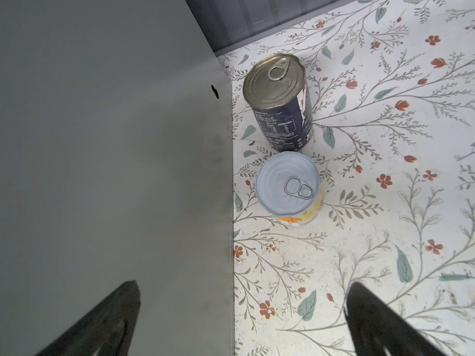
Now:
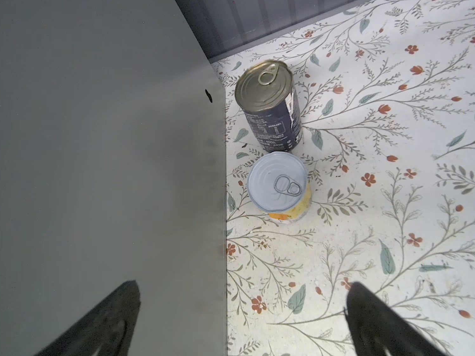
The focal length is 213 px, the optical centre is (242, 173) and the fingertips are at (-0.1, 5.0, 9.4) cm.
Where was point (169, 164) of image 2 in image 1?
[174, 165]
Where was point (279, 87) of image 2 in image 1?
[290, 83]
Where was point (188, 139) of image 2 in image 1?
[194, 138]
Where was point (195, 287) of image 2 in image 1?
[202, 293]
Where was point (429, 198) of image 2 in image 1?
[451, 202]
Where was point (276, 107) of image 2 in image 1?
[287, 105]
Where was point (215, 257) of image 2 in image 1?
[221, 259]
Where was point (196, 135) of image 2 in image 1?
[201, 134]
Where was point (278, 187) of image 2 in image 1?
[289, 190]
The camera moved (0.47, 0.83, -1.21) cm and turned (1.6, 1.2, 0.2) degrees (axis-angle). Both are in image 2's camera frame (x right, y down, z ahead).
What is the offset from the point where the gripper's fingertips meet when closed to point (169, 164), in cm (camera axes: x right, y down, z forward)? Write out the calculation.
Same point in image 1: (174, 165)
Lens distortion: small
Corrected for the turn = (174, 165) rotated by (-1.6, -1.2, -0.2) degrees = (169, 171)
Parallax in y = 171 − 164 = 7 px, too small to triangulate
Depth by eye ≈ 22.1 cm
Right of the camera = (x − centre x) × depth / focal length = (169 − 242) × 22.1 / 213 = -7.6 cm
Down from the camera = (y − centre y) × depth / focal length = (164 − 173) × 22.1 / 213 = -0.9 cm
Offset = (right, down, depth) − fingertips = (-7.6, -0.9, 22.1) − (-0.1, 5.0, 9.4) = (-7.5, -5.9, 12.7) cm
Would closing now pinch that exact spot? no
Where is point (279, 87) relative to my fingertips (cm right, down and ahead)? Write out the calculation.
Same point in image 1: (290, 83)
Lens distortion: small
Corrected for the turn = (290, 83) rotated by (-1.6, -1.2, -0.2) degrees = (285, 90)
Parallax in x = 285 − 279 = 6 px, too small to triangulate
Depth by eye ≈ 25.3 cm
Right of the camera ≈ 4.4 cm
Down from the camera ≈ -9.6 cm
Offset = (right, down, depth) − fingertips = (4.4, -9.6, 25.3) − (-0.1, 5.0, 9.4) = (4.5, -14.6, 15.9) cm
Would closing now pinch that exact spot? no
